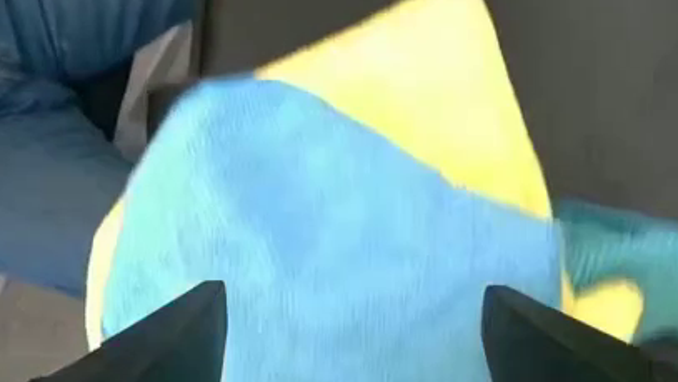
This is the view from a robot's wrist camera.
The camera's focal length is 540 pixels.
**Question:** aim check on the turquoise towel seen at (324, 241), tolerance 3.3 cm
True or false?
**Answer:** true

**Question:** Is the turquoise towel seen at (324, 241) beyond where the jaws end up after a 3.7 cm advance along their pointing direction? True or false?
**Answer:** true

